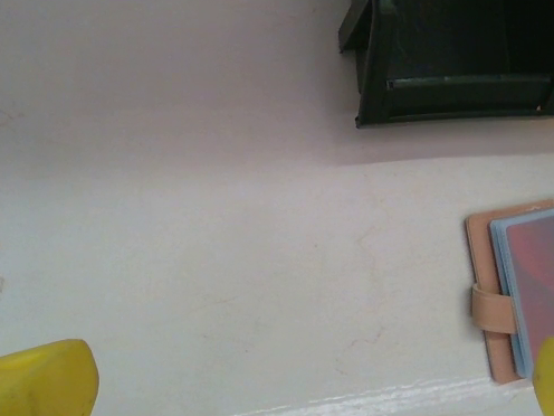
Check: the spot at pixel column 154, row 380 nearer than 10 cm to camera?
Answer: No.
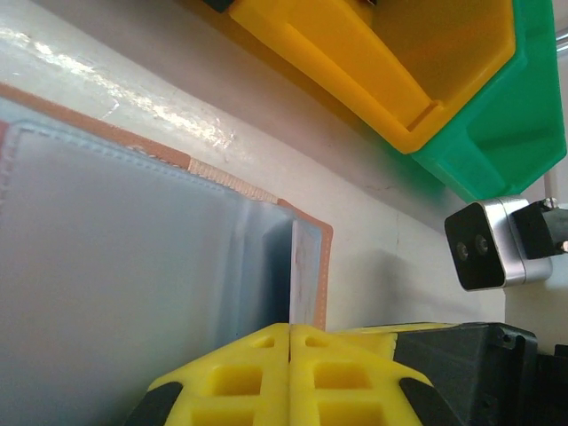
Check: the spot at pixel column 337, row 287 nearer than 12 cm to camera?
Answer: No.
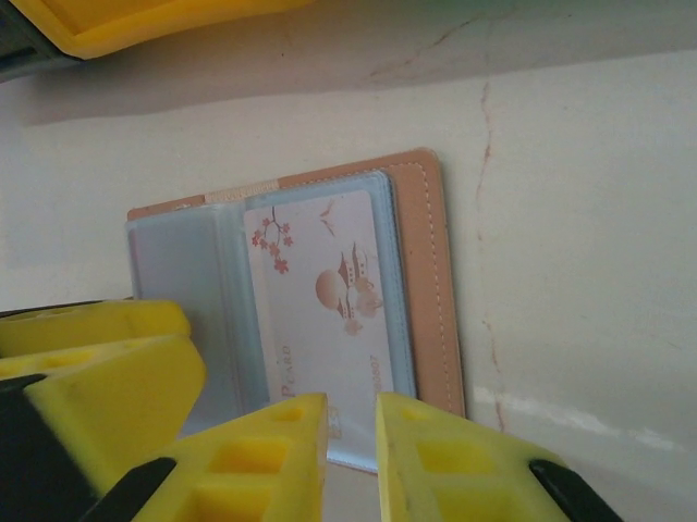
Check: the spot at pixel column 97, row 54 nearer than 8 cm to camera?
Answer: No.
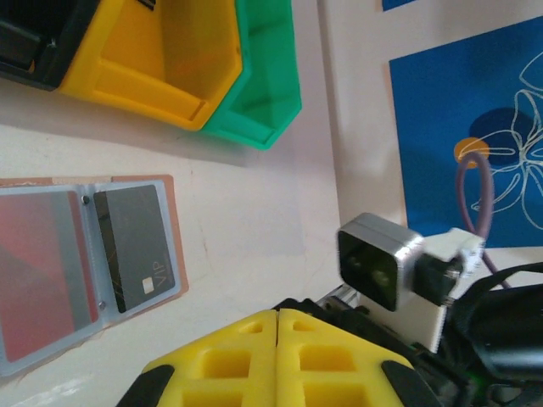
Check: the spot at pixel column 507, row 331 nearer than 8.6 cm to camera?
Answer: No.
